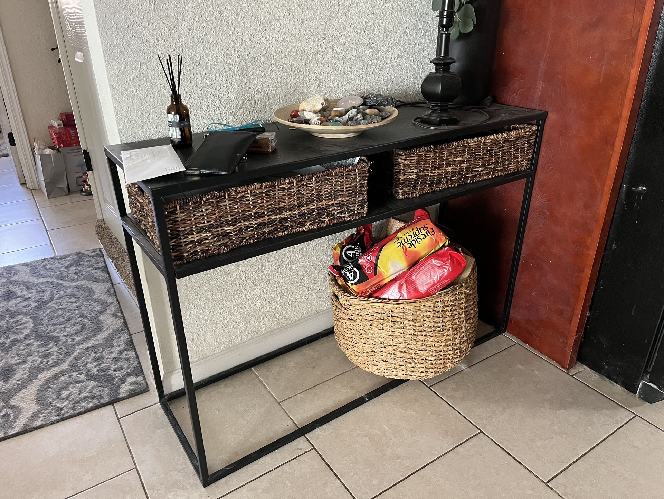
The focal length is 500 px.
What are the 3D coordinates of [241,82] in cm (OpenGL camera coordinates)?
(-26, 48, -145)

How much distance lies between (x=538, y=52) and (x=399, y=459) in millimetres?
1310

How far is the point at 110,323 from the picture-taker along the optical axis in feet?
6.81

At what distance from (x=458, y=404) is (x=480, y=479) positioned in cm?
29

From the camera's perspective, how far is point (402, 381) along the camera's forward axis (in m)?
1.72

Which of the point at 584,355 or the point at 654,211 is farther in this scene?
the point at 584,355

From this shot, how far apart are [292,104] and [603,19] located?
0.90 metres

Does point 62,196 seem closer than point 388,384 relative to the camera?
No

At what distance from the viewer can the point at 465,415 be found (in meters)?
1.58

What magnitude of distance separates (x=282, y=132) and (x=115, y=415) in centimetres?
105

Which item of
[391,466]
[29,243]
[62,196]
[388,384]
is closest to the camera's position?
[391,466]

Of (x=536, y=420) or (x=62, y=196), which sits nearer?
(x=536, y=420)

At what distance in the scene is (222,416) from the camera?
1603mm

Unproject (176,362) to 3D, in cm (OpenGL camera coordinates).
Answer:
(-52, -38, -168)

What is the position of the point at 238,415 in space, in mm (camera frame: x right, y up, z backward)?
(-298, -529, -1608)

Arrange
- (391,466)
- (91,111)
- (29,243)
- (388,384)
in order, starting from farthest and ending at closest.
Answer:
(29,243) → (91,111) → (388,384) → (391,466)

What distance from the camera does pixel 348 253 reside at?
163 cm

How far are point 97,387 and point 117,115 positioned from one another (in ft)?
3.14

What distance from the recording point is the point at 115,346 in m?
1.94

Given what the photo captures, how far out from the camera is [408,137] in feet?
4.40

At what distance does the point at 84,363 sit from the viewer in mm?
1850

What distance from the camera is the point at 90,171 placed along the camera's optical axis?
8.74 ft

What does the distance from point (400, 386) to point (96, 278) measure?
5.17ft
